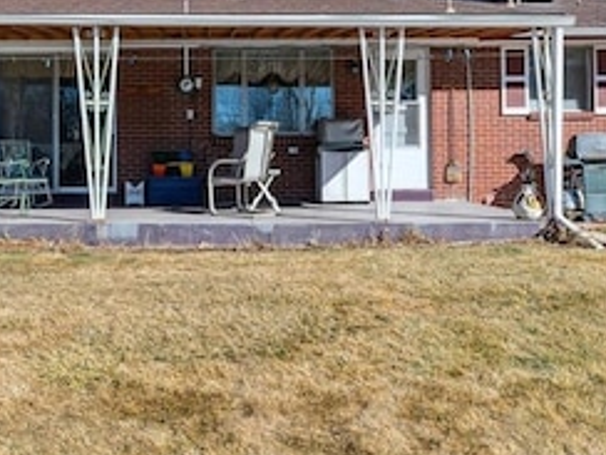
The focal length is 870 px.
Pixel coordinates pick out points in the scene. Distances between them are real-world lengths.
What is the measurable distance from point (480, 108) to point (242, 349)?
8.12 meters

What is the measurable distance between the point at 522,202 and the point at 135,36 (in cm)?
506

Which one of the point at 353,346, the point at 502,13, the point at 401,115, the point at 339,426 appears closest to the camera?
the point at 339,426

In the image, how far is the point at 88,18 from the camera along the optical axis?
28.5 ft

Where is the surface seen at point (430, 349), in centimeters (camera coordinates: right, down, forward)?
(68, 65, 503)

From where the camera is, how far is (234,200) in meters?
11.2

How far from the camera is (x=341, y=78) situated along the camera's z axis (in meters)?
11.9

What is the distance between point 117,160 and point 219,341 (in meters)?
6.83

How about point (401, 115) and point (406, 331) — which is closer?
point (406, 331)

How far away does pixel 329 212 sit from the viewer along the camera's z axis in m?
10.4

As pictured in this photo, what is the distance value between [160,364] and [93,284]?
6.94 feet

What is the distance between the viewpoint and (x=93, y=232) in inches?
351

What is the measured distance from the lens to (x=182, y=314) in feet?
18.4

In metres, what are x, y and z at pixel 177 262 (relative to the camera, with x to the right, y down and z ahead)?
(-1.14, 0.31, 7.88)

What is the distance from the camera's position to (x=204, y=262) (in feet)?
25.9

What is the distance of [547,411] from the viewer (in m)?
4.18

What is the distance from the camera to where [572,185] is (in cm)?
1211

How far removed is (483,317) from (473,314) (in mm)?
80

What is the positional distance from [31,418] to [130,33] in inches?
289

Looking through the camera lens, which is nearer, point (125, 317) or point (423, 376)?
point (423, 376)

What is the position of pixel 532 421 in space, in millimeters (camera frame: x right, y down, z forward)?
(968, 816, 4062)

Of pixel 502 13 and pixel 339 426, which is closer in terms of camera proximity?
pixel 339 426

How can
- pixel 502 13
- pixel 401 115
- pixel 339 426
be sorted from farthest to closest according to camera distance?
1. pixel 401 115
2. pixel 502 13
3. pixel 339 426
